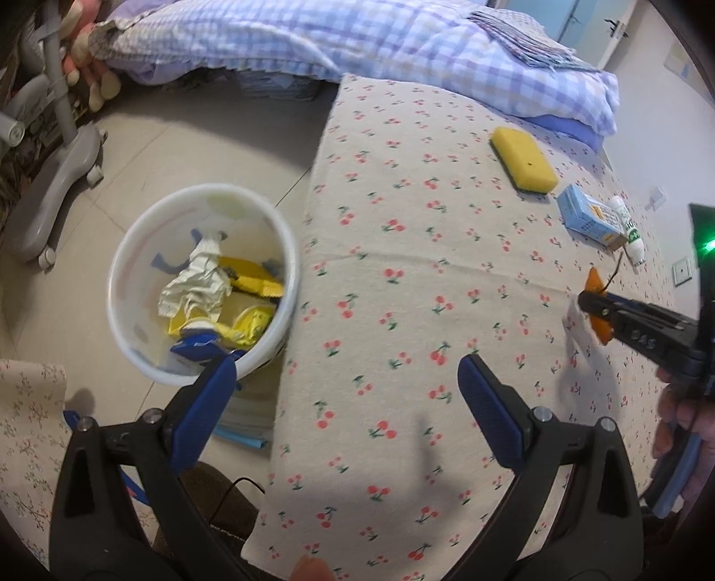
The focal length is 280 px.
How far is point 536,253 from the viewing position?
8.85 inches

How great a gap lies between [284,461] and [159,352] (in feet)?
0.541

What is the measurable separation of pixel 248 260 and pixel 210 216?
8.7 centimetres

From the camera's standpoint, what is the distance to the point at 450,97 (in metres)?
0.318

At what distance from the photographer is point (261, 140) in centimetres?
67.6

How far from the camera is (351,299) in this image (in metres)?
0.197

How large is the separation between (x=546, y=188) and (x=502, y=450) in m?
0.298

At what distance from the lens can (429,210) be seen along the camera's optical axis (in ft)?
0.750

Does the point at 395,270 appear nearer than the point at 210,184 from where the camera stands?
Yes

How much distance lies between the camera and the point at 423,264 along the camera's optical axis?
0.207m

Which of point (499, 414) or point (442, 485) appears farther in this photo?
point (442, 485)

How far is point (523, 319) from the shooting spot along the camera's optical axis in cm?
19.6

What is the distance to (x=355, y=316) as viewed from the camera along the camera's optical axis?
0.193 m

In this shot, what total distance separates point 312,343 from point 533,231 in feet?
0.797

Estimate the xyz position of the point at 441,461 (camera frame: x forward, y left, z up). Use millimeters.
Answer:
(151, -65, -123)

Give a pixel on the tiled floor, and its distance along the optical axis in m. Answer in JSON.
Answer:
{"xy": [148, 148], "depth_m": 0.651}

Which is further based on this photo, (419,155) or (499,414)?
(419,155)

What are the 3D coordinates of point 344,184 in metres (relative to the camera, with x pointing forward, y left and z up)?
(0.241, 0.002, 0.089)

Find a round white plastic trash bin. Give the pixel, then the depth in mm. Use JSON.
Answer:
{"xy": [133, 250], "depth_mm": 209}
